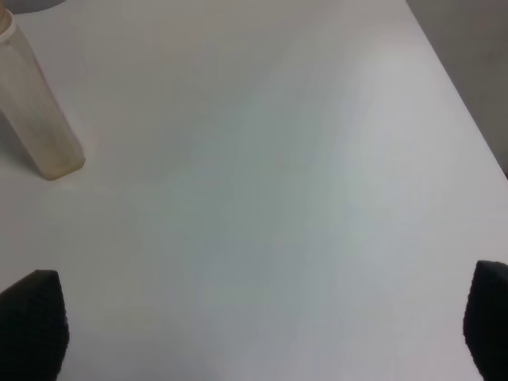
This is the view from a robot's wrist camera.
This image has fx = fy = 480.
gripper lateral delta to the bottle at (30,109): Left by 21 cm
the bottle at (30,109) distance along gripper axis: 34 cm
